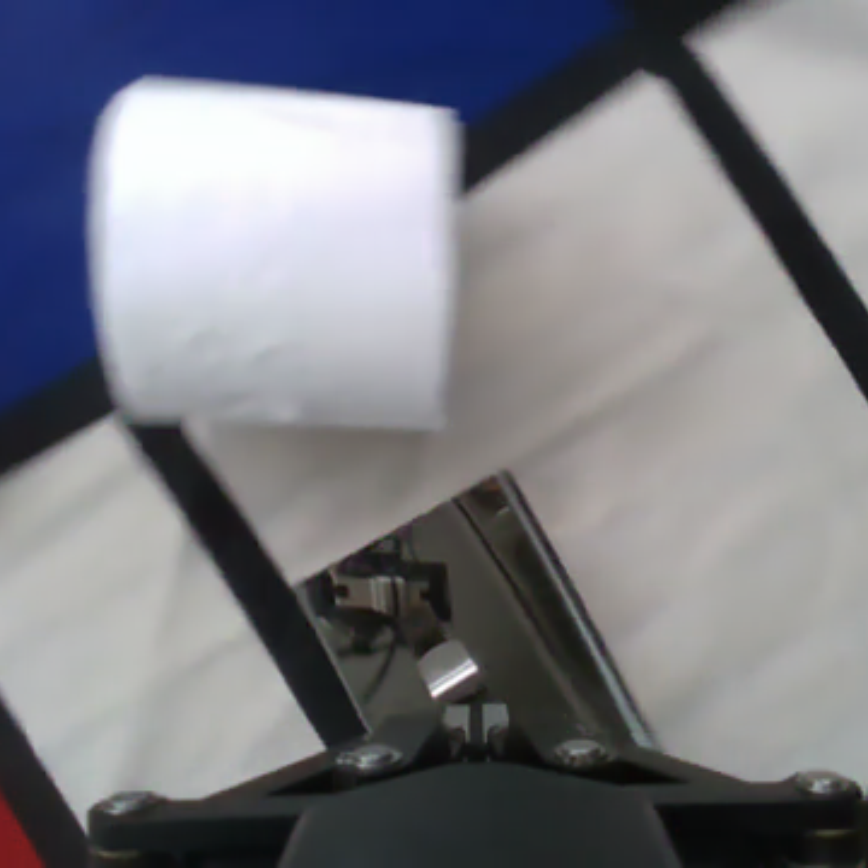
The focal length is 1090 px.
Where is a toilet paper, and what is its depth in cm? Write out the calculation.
Position in the image: (273, 194)
Endpoints: (89, 247), (453, 260)
Apparent span = √((453 - 89)² + (260 - 247)²) = 364 px
Actual span ≈ 11.0 cm
Distance from the camera = focal length · actual span / apparent span = 1090 · 11.0 / 364 = 32.9 cm
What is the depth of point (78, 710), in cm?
43.3
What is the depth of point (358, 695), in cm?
43.7
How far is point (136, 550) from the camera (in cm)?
43.5
